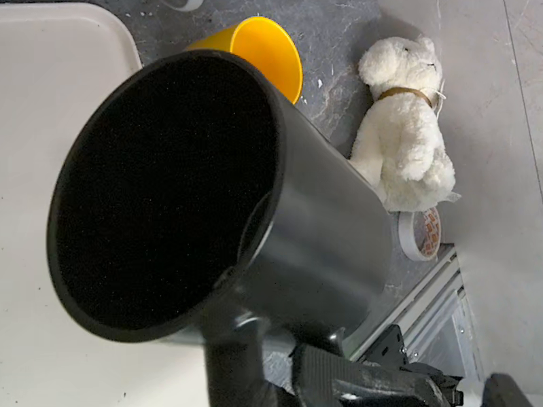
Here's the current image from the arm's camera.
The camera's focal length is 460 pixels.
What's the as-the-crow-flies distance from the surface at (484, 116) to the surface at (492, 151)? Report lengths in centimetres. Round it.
Around 6 cm
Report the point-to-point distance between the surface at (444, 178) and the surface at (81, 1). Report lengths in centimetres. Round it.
Around 42 cm
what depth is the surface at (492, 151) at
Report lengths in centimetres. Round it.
Around 67 cm
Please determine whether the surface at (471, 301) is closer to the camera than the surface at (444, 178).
No
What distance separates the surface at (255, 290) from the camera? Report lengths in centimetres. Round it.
Around 11 cm
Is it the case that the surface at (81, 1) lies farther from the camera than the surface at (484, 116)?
No
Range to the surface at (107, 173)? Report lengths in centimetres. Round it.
Around 14 cm
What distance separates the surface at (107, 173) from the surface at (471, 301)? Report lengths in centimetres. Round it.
Around 78 cm
